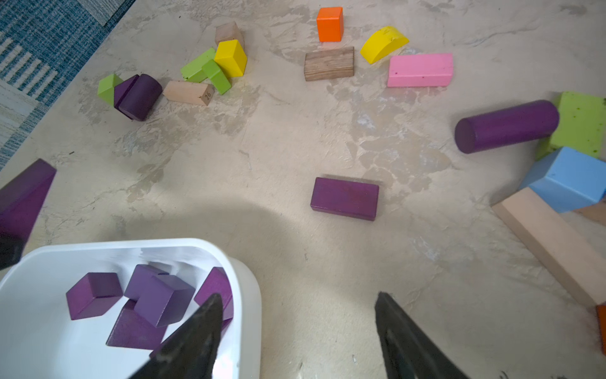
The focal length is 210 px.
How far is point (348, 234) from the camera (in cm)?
19.9
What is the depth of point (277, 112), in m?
0.269
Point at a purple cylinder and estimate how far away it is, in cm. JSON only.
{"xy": [506, 126], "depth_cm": 17.2}
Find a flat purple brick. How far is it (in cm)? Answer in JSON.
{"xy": [344, 198], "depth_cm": 19.7}
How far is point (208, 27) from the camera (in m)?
0.369
